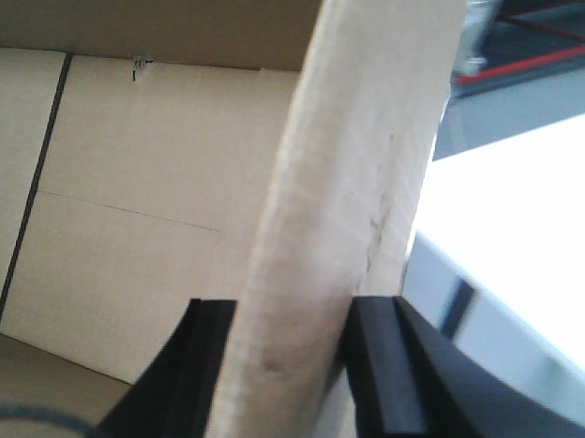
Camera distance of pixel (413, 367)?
8.8 cm

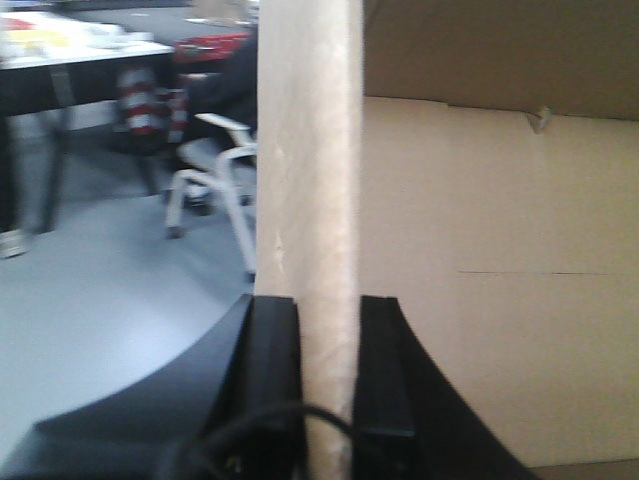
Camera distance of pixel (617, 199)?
40.3 cm

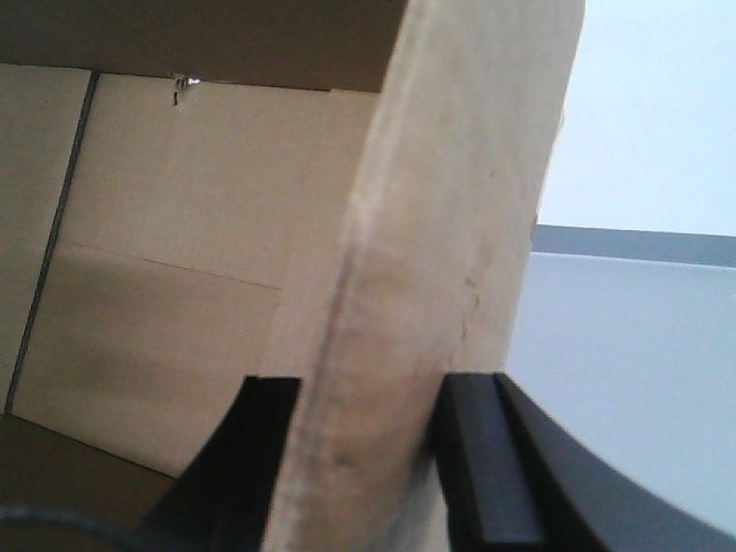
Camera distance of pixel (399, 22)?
27.6 cm

